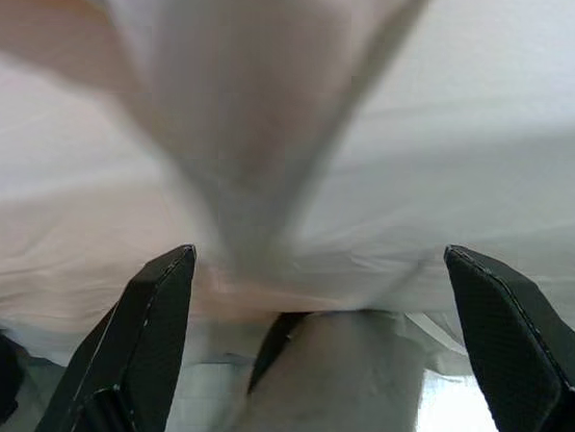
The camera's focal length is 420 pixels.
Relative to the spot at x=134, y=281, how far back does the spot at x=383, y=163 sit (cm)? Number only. 2.9
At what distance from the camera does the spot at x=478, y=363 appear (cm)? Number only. 9.5
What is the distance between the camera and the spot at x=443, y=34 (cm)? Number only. 11.3
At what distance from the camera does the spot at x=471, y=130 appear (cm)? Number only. 10.9
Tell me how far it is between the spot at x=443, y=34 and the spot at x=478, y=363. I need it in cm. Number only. 8.4
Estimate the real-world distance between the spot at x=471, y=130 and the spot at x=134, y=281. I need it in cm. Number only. 9.0
